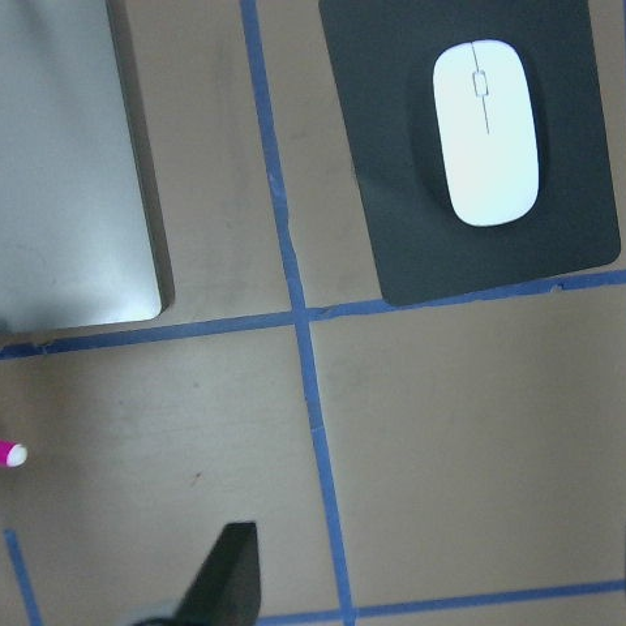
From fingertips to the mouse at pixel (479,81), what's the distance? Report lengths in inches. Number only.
11.3

